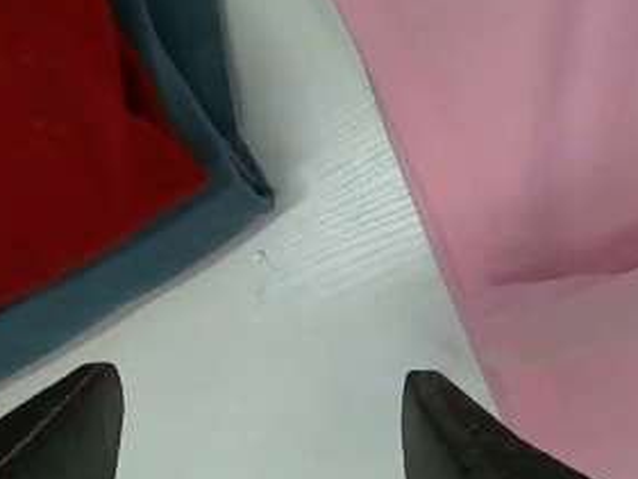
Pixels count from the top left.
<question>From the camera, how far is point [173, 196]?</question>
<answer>Roughly 28.2 cm.</answer>
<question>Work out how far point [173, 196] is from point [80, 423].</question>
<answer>Roughly 16.3 cm.</answer>
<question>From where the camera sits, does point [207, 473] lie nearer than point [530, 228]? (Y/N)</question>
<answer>N.</answer>
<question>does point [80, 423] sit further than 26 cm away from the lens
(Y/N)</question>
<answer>N.</answer>
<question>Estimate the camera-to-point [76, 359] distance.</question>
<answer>Roughly 37.7 cm.</answer>
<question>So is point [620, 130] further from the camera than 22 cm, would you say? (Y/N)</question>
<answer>Y.</answer>
